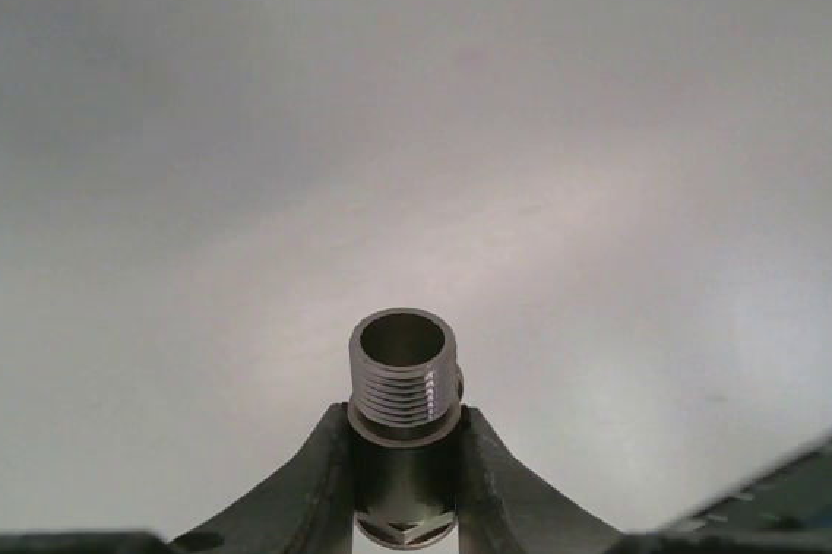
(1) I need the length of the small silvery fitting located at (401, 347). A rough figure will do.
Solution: Maybe 51 mm.
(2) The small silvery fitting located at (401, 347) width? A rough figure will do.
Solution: I'd estimate 20 mm.
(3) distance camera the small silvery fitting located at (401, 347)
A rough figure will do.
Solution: Roughly 124 mm.
